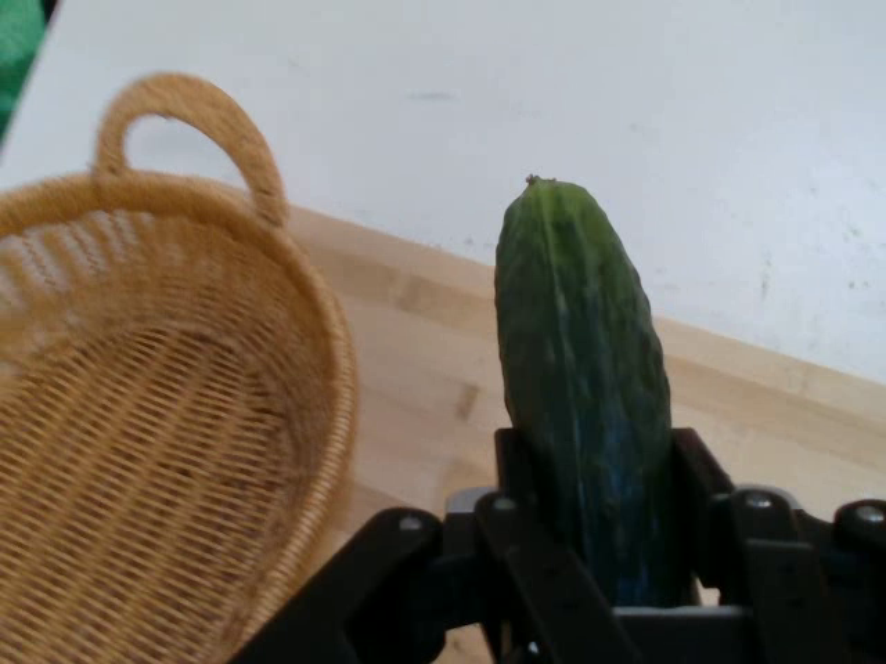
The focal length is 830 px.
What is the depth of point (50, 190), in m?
0.420
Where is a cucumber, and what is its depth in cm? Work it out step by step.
Pixel: (579, 346)
Endpoints: (505, 402), (667, 383)
Size in pixels = √((667 − 505)² + (402 − 383)²) = 163 px
Actual size ≈ 3.3 cm
Depth = focal length × actual size ÷ size in pixels = 830 × 3.3 ÷ 163 = 16.8 cm
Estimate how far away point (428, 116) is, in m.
0.534
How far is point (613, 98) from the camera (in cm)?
52.1
